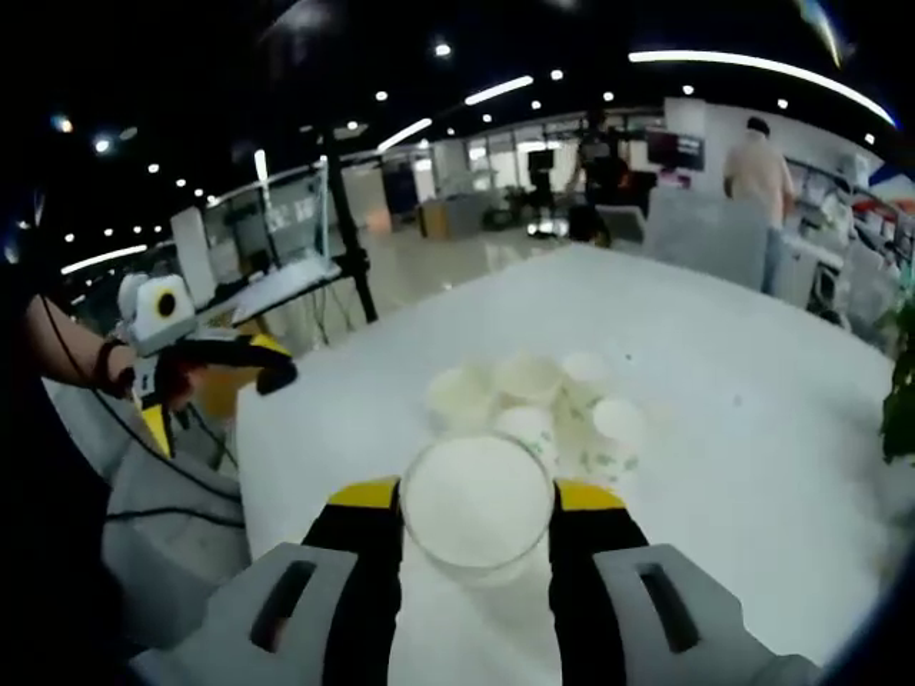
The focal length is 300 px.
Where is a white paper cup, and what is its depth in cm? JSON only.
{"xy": [462, 399], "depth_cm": 30.7}
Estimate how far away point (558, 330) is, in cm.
55.3
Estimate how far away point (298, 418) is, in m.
0.429
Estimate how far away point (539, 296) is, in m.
0.701
